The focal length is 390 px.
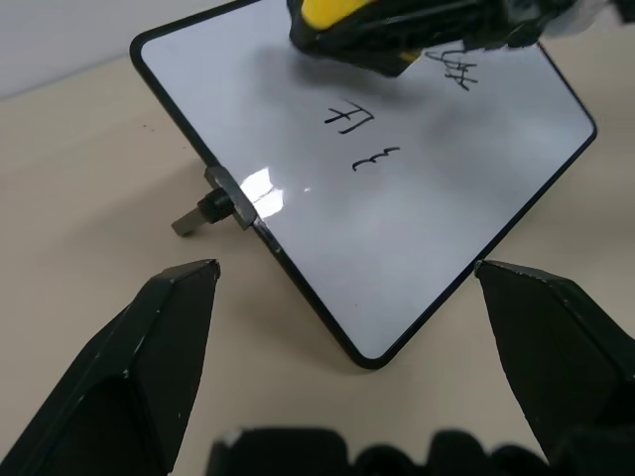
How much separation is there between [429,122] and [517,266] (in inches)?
6.57

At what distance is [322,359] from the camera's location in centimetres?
20.4

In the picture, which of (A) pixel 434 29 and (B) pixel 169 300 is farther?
(A) pixel 434 29

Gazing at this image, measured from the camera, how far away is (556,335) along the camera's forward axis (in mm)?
73

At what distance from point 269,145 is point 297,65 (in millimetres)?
52

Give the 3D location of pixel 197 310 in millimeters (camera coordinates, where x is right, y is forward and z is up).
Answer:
(-27, 88, -16)

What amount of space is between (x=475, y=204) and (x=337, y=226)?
0.317ft

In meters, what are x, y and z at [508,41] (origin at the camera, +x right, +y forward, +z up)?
(0.084, 0.170, 0.088)

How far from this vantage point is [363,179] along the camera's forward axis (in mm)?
214

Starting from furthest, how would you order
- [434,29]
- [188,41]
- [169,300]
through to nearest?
[188,41]
[434,29]
[169,300]

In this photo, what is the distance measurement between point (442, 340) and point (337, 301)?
6.2 centimetres

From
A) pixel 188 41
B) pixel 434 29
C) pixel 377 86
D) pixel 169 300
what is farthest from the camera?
pixel 377 86

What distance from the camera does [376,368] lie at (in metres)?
0.192

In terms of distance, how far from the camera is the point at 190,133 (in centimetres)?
18.5

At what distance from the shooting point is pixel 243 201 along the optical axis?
7.21 inches

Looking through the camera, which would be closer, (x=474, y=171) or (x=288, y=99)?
(x=288, y=99)

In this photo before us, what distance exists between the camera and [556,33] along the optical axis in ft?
0.573

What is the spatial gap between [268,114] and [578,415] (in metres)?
0.179

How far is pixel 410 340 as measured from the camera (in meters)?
0.206

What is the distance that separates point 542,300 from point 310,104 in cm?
16.7

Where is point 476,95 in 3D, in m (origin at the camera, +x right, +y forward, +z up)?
(0.108, 0.263, 0.099)

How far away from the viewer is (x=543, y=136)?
282mm

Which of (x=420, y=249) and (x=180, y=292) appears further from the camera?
(x=420, y=249)
